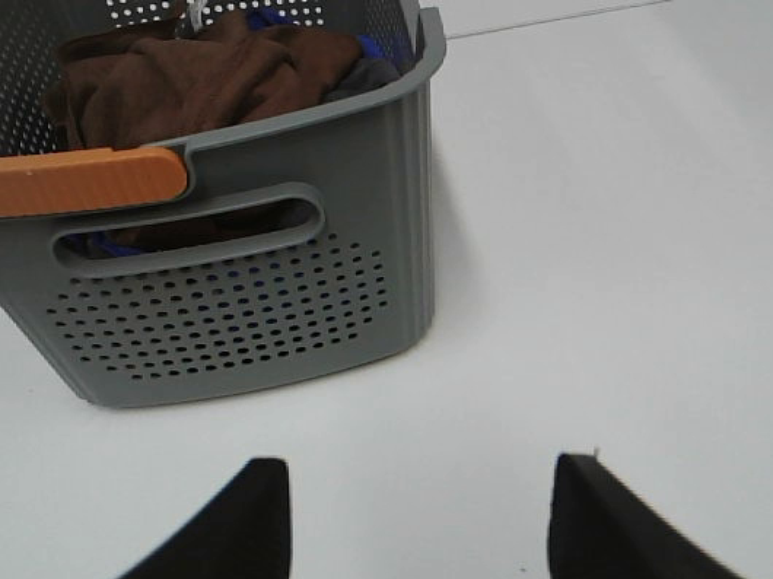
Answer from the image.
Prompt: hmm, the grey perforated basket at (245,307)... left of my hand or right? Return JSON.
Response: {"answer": "left"}

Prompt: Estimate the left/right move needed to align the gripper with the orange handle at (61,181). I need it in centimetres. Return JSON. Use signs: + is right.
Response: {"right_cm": -14.0}

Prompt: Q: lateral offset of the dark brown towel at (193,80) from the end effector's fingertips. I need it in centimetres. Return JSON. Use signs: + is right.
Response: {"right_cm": -12.5}

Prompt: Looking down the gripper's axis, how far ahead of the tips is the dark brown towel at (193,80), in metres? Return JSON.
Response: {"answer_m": 0.342}

